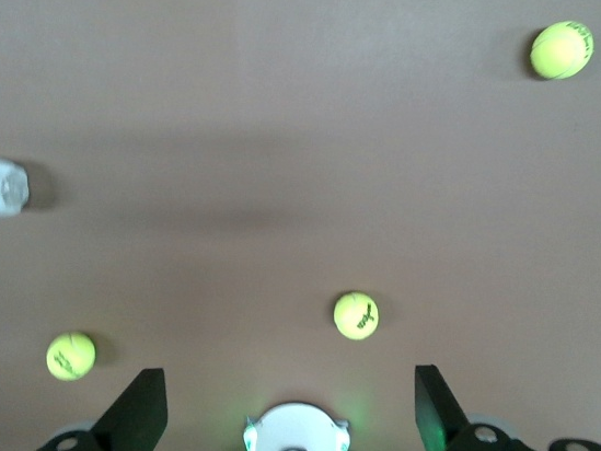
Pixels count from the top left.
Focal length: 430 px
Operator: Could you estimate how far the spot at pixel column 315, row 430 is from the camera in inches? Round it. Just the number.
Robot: 28
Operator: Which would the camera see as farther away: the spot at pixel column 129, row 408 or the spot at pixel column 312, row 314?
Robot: spot at pixel column 312, row 314
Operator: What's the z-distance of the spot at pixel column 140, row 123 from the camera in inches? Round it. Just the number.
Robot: 24
